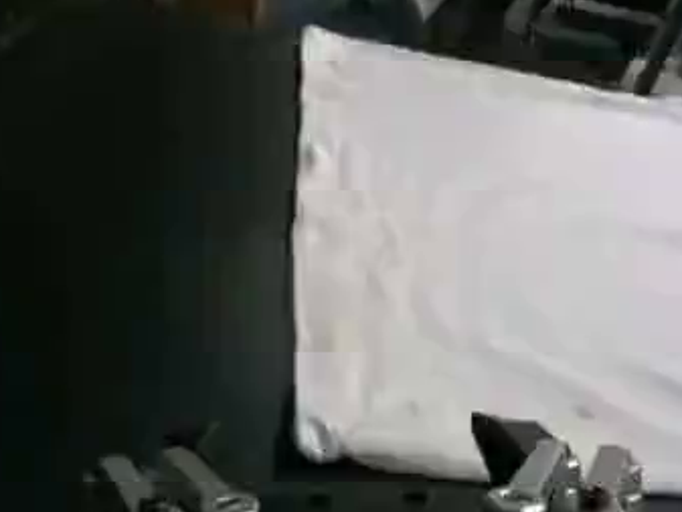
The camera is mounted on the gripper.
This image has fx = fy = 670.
The camera is separated from the spot at pixel (642, 187) by 48.3 cm.
Measured from the camera, the spot at pixel (21, 363) is 24.8 cm away.
The spot at pixel (460, 405) appears at a camera distance of 27.8 cm.
The camera sees the spot at pixel (381, 21) at a depth of 371.3 cm.
From where the picture was taken, the spot at pixel (351, 21) is about 361.2 cm away.
The distance from the camera to the spot at pixel (440, 124) is 51.1 cm.
The camera depth at the spot at pixel (513, 100) is 57.5 cm.
The vector from the spot at pixel (513, 100) to the spot at pixel (21, 363) has a length of 45.6 cm.
